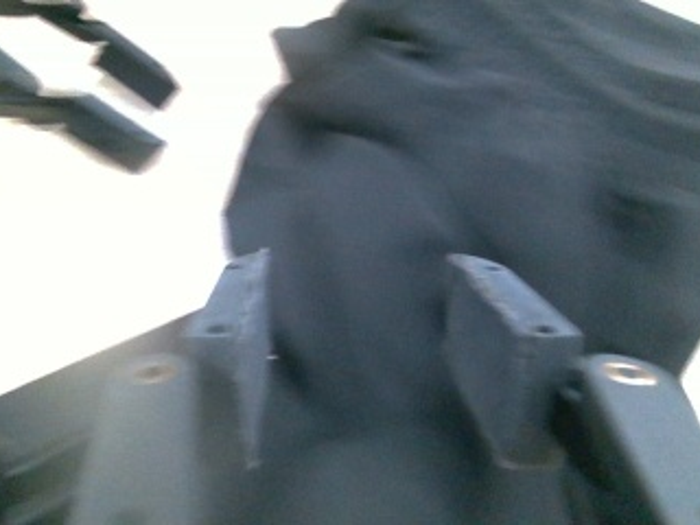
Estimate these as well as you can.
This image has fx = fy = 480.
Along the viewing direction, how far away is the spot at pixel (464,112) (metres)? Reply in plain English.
Seen from the camera, the spot at pixel (464,112) lies at a depth of 0.251 metres.
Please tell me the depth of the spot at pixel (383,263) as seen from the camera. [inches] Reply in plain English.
The spot at pixel (383,263) has a depth from the camera of 7.7 inches.
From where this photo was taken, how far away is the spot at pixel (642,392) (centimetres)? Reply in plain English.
From the viewpoint of this photo, the spot at pixel (642,392) is 6.6 centimetres away.
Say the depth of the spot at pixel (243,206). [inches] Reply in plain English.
In camera coordinates, the spot at pixel (243,206) has a depth of 8.3 inches.
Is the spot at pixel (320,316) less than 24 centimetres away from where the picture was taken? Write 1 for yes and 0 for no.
1
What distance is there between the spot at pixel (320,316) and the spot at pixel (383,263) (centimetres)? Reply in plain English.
The spot at pixel (383,263) lies at a distance from the spot at pixel (320,316) of about 3.4 centimetres.
